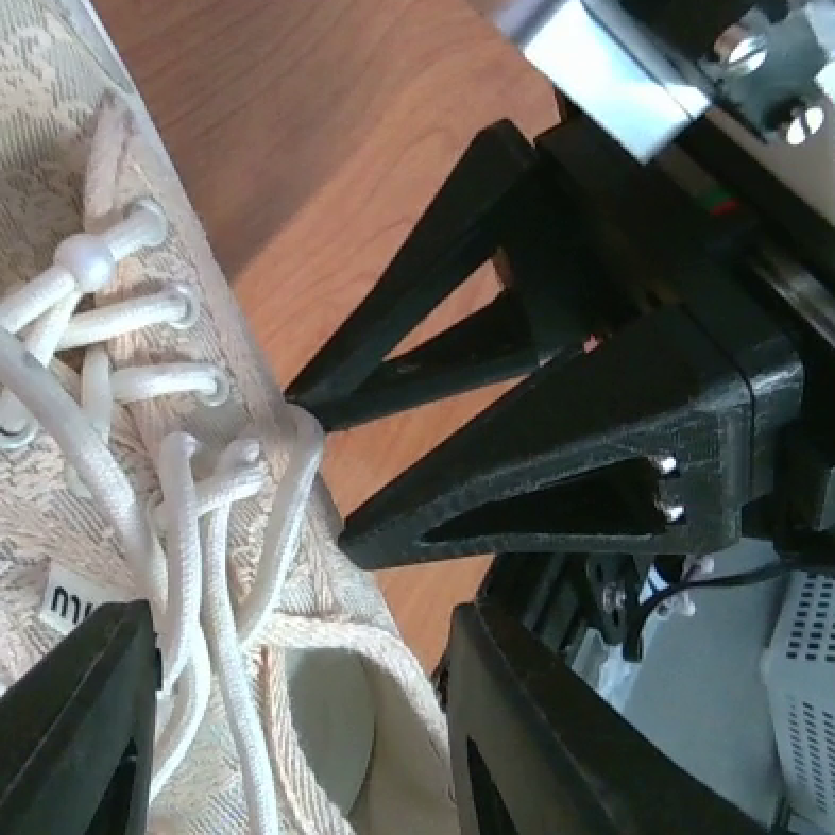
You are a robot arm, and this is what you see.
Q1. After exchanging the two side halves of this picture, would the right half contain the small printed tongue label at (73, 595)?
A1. yes

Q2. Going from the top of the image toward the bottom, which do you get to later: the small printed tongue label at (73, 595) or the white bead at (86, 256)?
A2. the small printed tongue label

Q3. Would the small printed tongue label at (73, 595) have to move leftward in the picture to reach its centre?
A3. no

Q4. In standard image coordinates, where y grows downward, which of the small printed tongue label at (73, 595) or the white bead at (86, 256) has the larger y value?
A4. the small printed tongue label

